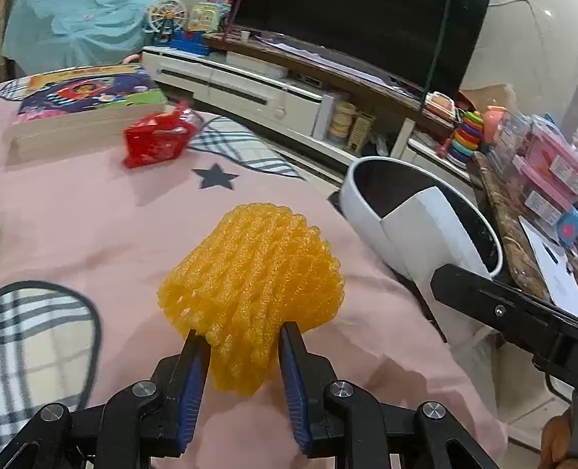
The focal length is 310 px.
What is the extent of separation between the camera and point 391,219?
147 mm

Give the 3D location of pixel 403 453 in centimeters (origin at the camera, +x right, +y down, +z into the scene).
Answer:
(3.3, 5.7, 6.5)

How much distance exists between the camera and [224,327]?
9.5cm

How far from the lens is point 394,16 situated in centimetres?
104.9

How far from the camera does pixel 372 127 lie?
1.402 metres

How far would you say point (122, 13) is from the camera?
1.289 m

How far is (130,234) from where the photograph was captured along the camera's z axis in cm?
20.9

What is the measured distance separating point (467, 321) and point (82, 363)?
0.659ft

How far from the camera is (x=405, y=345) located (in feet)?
0.665

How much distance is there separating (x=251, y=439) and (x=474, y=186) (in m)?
0.867

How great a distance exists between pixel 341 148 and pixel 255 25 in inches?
30.33

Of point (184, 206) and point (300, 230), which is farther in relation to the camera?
point (184, 206)

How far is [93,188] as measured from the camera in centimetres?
23.2

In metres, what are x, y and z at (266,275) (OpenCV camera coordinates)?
(-0.008, 0.015, 0.111)

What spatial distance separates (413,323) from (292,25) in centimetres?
151.4

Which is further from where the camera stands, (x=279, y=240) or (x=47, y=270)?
(x=47, y=270)

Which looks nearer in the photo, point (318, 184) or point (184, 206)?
point (184, 206)

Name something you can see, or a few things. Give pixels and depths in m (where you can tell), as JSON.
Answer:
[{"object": "red snack wrapper", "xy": [158, 140], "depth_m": 0.267}, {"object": "pink tablecloth", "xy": [64, 203], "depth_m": 0.209}, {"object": "orange foam fruit net", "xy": [256, 293]}]
